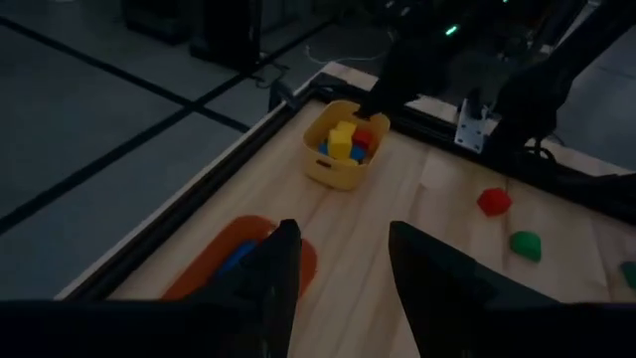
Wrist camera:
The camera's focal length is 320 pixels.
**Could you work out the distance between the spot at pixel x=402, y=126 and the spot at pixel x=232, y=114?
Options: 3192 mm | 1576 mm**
1576 mm

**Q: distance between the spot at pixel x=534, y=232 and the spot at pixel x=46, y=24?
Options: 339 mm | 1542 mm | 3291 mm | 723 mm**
3291 mm

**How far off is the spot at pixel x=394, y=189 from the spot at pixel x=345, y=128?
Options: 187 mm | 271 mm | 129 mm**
129 mm

